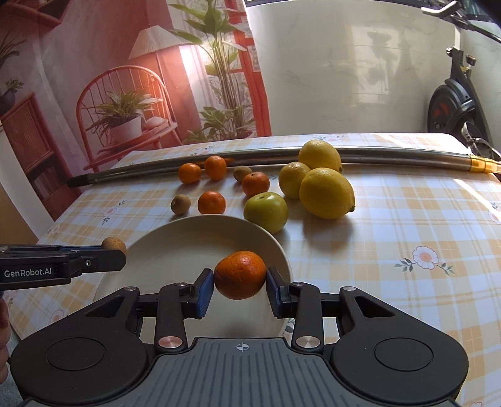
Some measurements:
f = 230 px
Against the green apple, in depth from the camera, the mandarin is closer.
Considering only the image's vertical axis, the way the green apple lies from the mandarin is up.
